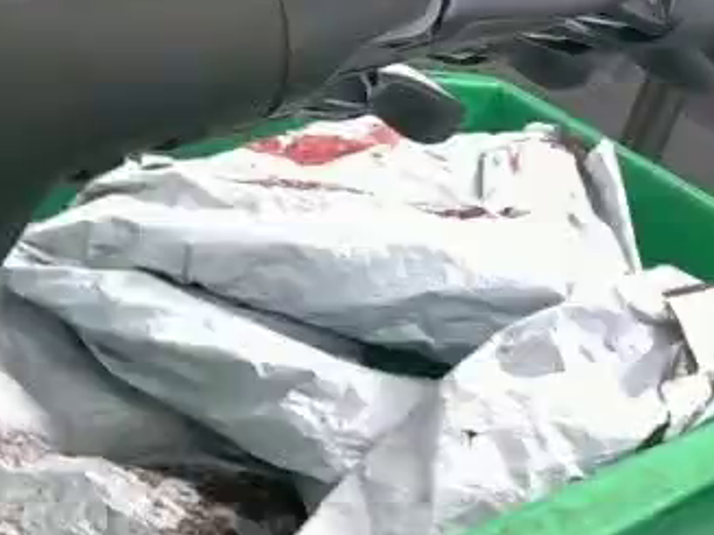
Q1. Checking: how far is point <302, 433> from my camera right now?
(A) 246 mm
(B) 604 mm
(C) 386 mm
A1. (A)

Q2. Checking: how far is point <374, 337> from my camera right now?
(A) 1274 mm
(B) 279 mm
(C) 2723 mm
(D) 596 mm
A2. (B)

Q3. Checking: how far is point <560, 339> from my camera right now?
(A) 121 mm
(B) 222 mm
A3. (B)

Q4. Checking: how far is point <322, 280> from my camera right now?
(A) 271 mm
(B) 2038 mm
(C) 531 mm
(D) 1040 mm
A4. (A)

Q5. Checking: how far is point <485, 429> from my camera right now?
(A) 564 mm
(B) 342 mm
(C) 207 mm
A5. (C)

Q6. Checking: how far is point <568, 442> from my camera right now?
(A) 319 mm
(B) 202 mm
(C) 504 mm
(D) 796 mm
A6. (B)

